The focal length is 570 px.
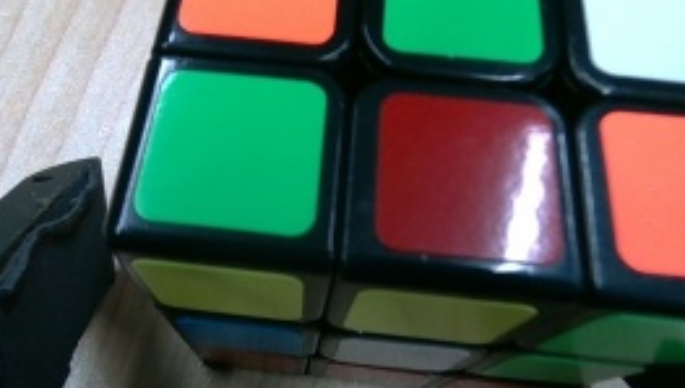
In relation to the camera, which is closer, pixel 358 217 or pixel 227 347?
pixel 358 217

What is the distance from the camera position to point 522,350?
6.3 cm

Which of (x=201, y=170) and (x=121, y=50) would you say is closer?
(x=201, y=170)

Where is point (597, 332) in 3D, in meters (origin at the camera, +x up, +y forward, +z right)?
(-0.013, 0.056, 0.024)

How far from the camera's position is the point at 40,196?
0.237ft

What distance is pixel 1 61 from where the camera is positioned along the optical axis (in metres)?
0.12

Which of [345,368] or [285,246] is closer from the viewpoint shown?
[285,246]

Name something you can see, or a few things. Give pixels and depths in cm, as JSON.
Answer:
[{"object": "cube", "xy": [467, 154], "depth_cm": 5.3}]

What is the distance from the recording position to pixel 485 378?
0.254ft

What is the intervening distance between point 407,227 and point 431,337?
0.02 meters

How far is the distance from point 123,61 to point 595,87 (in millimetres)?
95

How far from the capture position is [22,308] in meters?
0.06

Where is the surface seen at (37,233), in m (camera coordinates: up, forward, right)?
(-0.005, 0.066, -0.038)

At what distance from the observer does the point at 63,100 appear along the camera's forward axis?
0.11 m

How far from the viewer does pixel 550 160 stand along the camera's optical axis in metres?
0.05

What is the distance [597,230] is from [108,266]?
0.242ft

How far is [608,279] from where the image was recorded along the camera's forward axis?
4.9cm

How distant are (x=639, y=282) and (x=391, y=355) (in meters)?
0.03
